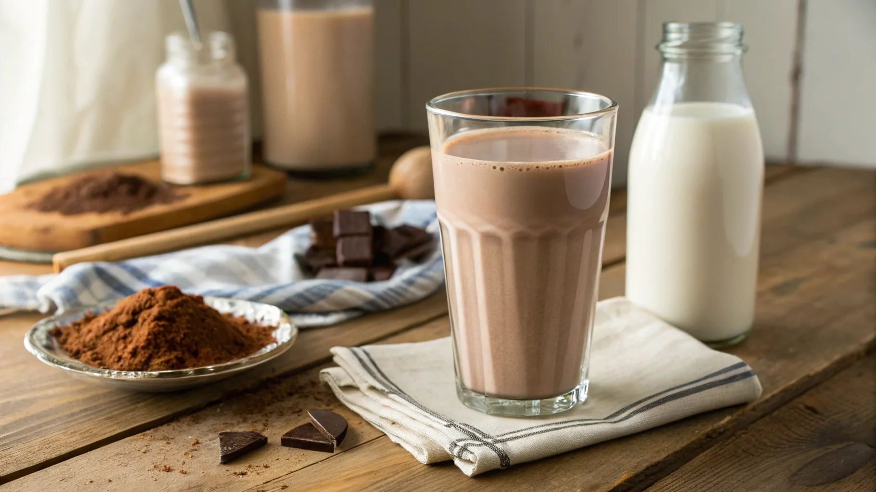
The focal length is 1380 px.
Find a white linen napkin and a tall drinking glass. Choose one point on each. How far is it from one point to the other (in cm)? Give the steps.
White linen napkin: at (611, 410), depth ≈ 65.9 cm
Tall drinking glass: at (521, 240), depth ≈ 62.8 cm
Difference in the image plane ≈ 9.3 cm
Depth difference = 65.9 - 62.8 = 3.1 cm
Straight-line distance = √(difference in the image plane² + depth difference²) = √(9.3² + 3.1²) = 9.8 cm
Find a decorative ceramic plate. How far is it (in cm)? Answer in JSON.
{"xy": [164, 377], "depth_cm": 66.6}
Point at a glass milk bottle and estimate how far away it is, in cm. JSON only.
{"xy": [697, 187], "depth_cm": 72.7}
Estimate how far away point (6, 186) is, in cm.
101.8
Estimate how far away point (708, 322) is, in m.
0.745
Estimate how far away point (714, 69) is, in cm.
72.9
